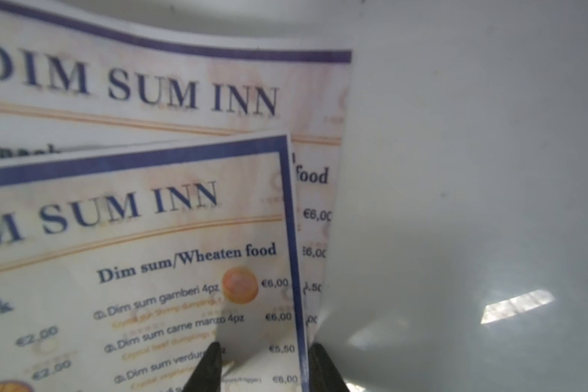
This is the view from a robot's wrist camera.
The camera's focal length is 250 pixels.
**Question:** Q: how far are the fingertips from the DIM SUM INN menu seen at (x=106, y=259) (mm)?
**Answer:** 66 millimetres

